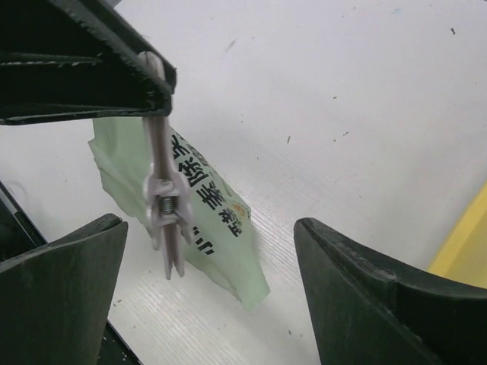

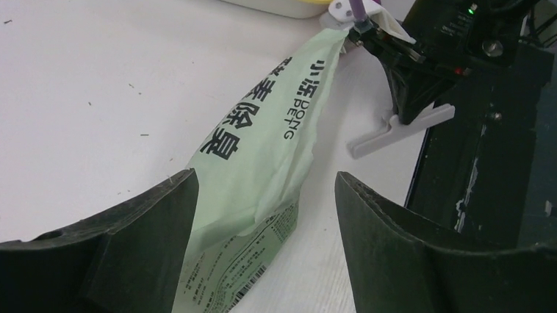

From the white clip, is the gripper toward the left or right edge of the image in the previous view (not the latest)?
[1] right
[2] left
1
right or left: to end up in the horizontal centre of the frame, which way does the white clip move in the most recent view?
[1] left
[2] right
1
